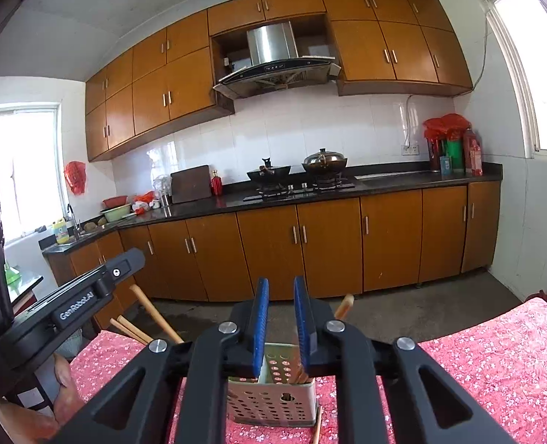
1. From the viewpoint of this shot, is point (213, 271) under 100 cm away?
no
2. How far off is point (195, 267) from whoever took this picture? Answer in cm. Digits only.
159.9
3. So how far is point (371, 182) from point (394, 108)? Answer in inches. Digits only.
31.1
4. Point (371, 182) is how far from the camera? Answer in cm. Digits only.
143.6
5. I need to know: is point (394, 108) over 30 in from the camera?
yes
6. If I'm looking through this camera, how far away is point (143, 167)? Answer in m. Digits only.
2.119
